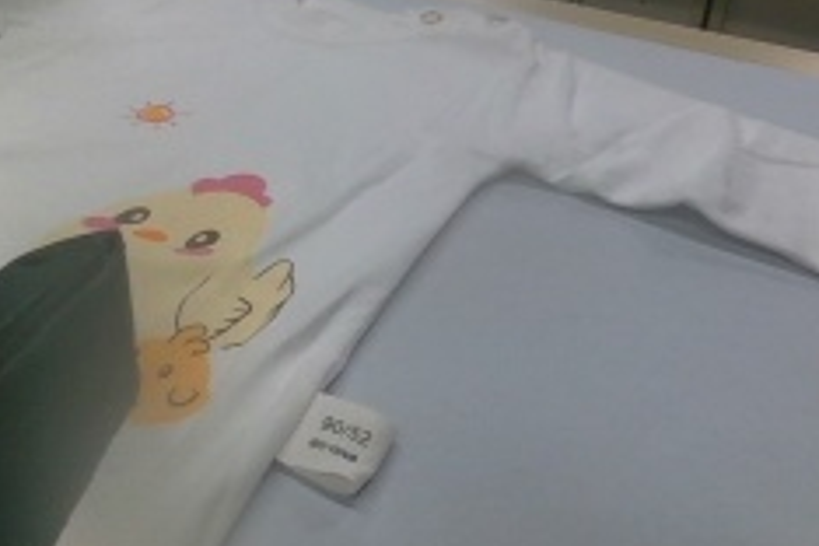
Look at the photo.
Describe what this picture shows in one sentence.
A white long-sleeved children's top printed with a cartoon chick and a small sun lies on a pale blue-grey surface, with a dark gripper finger covering part of it at the left.
What's the small white size tag at (337, 449)'s width? In millimeters, please.
22 mm.
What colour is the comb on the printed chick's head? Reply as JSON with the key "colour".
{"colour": "pink"}
